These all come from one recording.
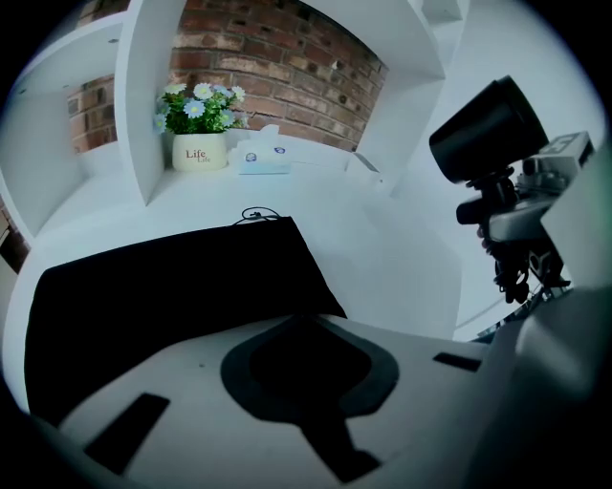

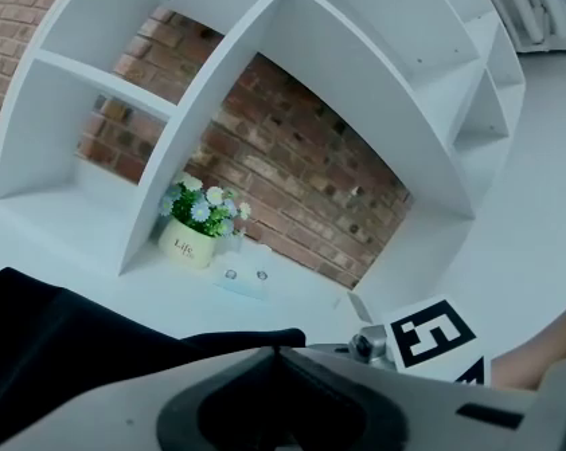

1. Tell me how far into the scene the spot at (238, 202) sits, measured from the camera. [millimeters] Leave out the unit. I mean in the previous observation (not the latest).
207
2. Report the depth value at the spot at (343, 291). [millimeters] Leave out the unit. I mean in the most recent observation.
697
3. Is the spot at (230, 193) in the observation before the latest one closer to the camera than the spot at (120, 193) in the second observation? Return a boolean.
true
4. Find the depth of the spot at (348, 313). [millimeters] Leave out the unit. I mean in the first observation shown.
138
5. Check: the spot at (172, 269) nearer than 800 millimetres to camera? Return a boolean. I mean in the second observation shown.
true
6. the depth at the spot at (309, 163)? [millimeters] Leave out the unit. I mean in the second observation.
605
